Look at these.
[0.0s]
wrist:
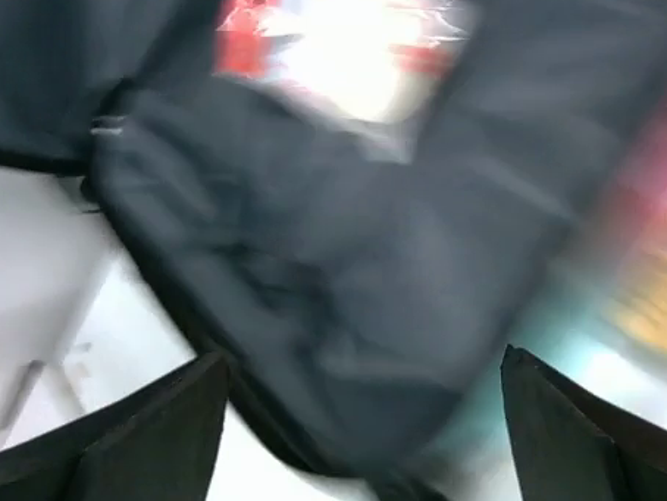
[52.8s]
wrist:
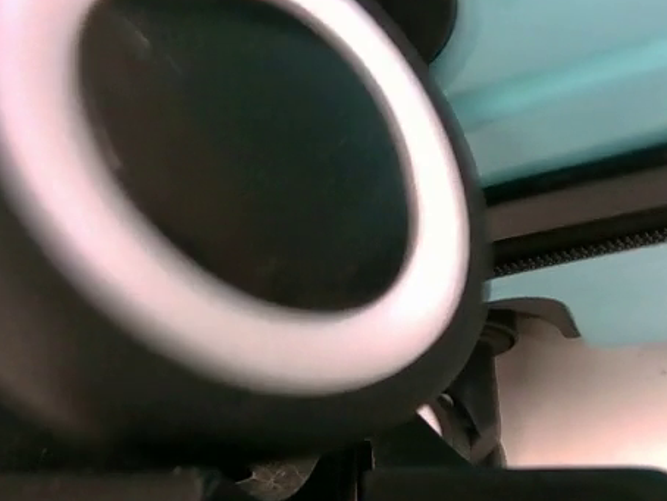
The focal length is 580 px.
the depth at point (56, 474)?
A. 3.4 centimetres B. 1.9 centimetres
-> A. 3.4 centimetres
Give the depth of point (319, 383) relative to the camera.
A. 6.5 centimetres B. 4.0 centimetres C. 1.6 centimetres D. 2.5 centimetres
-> A. 6.5 centimetres
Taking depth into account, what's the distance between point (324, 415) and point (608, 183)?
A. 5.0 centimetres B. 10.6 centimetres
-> B. 10.6 centimetres
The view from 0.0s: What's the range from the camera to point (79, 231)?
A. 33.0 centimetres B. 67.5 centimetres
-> B. 67.5 centimetres
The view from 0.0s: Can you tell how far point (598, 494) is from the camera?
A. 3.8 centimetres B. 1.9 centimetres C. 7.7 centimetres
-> C. 7.7 centimetres
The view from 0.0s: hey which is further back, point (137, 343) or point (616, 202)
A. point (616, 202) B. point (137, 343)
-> B. point (137, 343)
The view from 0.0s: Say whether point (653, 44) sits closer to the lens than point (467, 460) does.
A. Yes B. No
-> A. Yes
